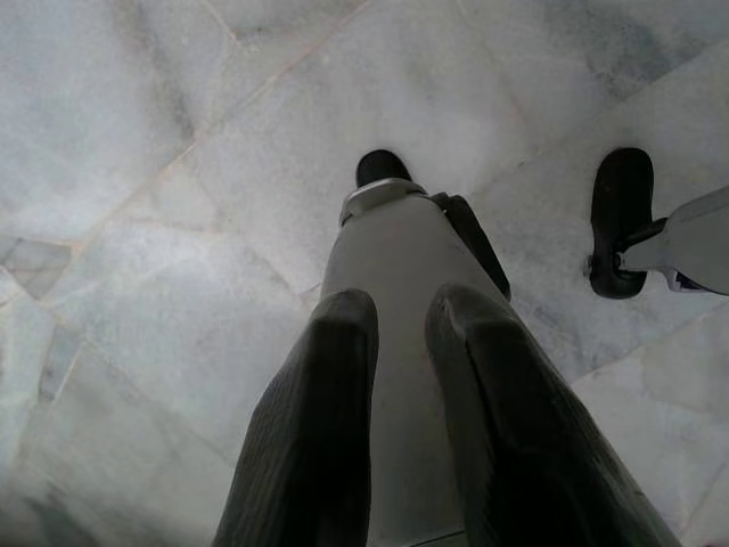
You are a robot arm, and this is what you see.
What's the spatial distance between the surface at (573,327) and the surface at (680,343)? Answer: 15.7 cm
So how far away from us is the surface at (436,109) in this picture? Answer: 57.6 cm
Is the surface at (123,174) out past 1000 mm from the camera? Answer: no
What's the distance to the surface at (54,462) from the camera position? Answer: 73.5 cm
